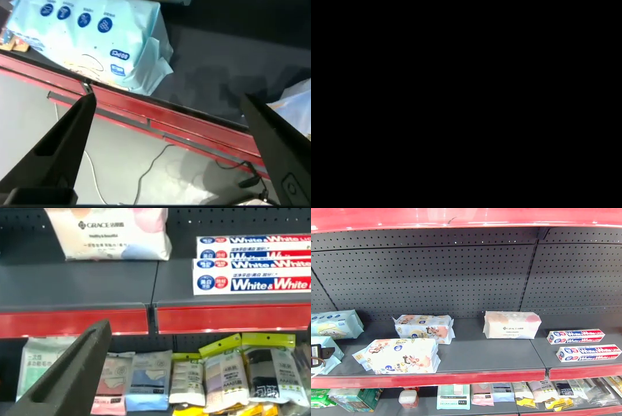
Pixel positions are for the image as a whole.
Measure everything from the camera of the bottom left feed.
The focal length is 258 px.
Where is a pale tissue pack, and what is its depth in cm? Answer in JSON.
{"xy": [107, 227], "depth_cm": 42.2}
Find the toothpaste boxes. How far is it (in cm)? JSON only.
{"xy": [266, 275], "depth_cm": 35.3}
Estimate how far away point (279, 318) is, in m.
0.363
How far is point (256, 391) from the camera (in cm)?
64.0
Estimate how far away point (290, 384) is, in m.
0.648
